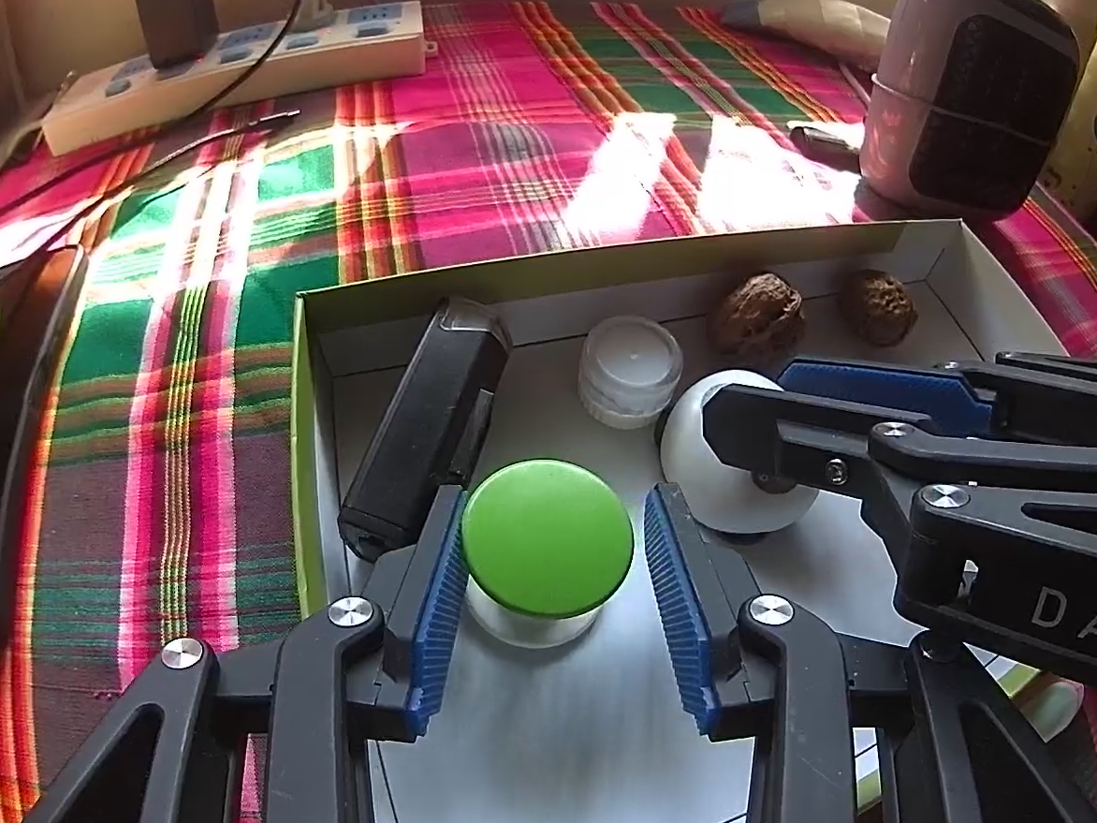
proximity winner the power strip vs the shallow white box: shallow white box
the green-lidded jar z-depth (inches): 4
